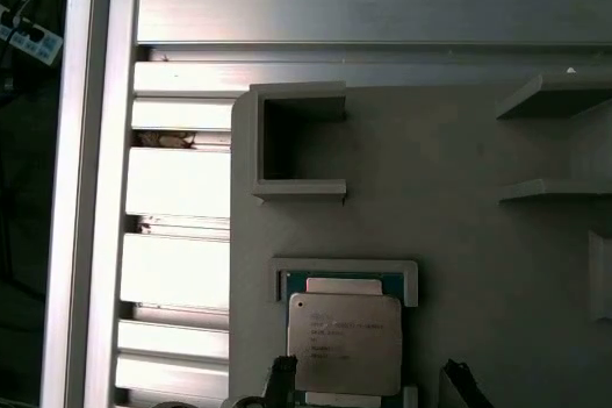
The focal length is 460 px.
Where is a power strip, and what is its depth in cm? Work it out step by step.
Pixel: (33, 40)
Edge pixels: (15, 47), (29, 20)
Apparent size = √((29 - 15)² + (47 - 20)²) = 30 px
Real size ≈ 7.2 cm
Depth = focal length × real size / apparent size = 460 × 7.2 / 30 = 110.4 cm
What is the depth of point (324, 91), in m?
0.154
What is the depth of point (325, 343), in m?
0.170
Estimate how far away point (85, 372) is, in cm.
21.4
